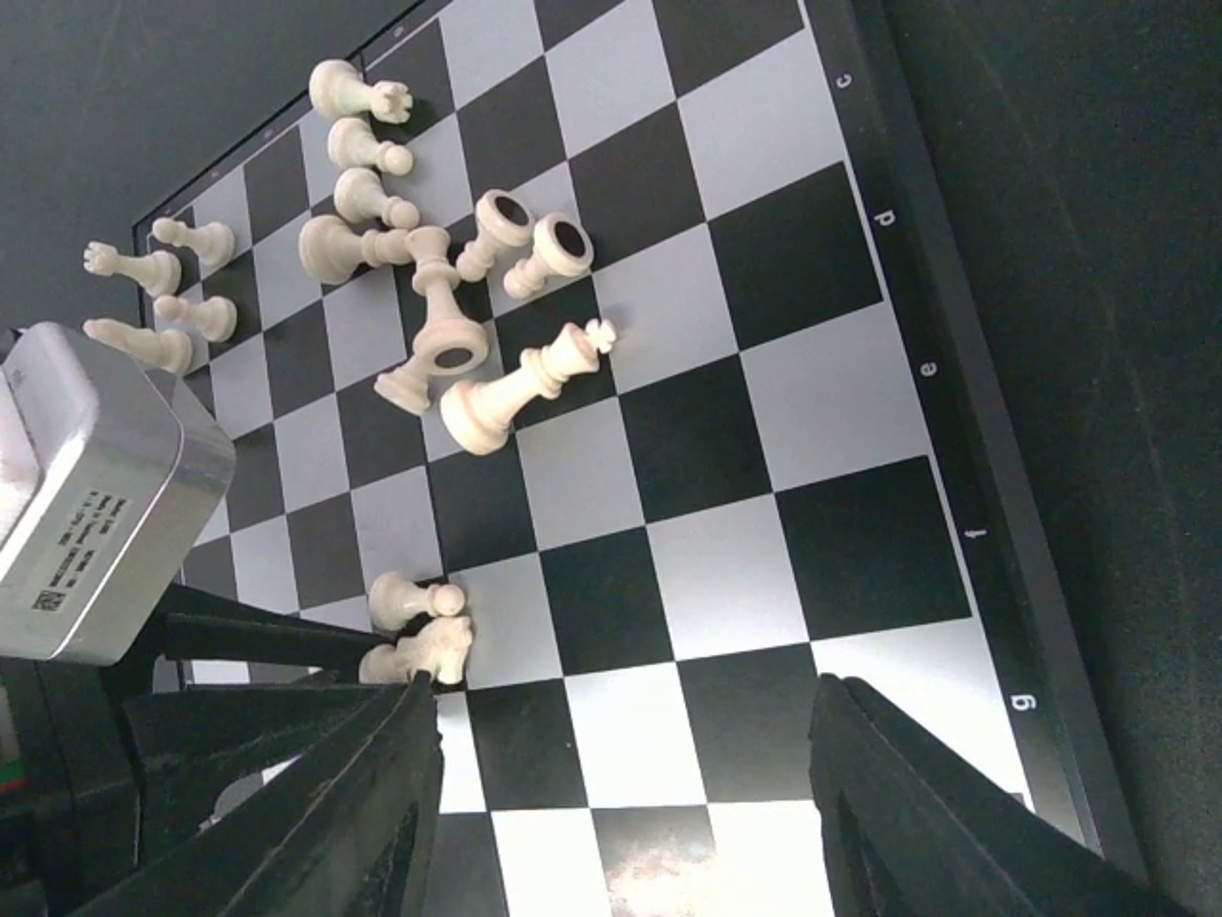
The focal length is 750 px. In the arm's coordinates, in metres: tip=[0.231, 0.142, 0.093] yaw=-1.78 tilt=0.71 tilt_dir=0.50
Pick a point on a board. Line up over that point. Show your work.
Board: at (745, 511)
Going straight down, the gripper lands at: (788, 639)
Offset right in the picture: about -0.009 m
Offset up in the picture: about 0.027 m
Picture right, in the arm's axes = (cos(yaw), sin(yaw)) = (cos(-1.78), sin(-1.78)) = (-0.208, -0.978)
Picture up, in the arm's axes = (-sin(yaw), cos(yaw)) = (0.978, -0.208)
Move = offset right * picture right + offset up * picture up = -0.009 * (-0.208, -0.978) + 0.027 * (0.978, -0.208) = (0.028, 0.003) m
Goal = tip + move = (0.231, 0.142) + (0.028, 0.003) = (0.259, 0.145) m
Distance to move = sqrt(0.028^2 + 0.003^2) = 0.028 m
Lined up before the move (within 0.02 m)? 0.028 >= 0.02, so no
